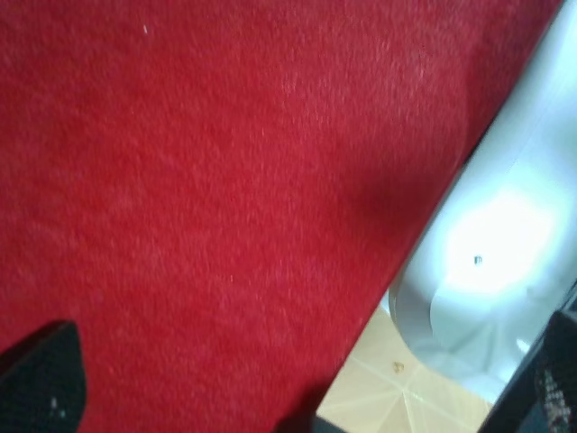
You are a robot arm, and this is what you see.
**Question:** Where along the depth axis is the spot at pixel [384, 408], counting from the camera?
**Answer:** 42.2 inches

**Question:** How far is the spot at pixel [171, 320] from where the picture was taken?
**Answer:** 11.8 inches

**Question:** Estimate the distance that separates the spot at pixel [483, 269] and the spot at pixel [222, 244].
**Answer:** 11.1 inches

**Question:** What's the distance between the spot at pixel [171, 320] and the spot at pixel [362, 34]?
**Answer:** 7.3 inches

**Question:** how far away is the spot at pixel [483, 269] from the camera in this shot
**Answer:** 19.1 inches

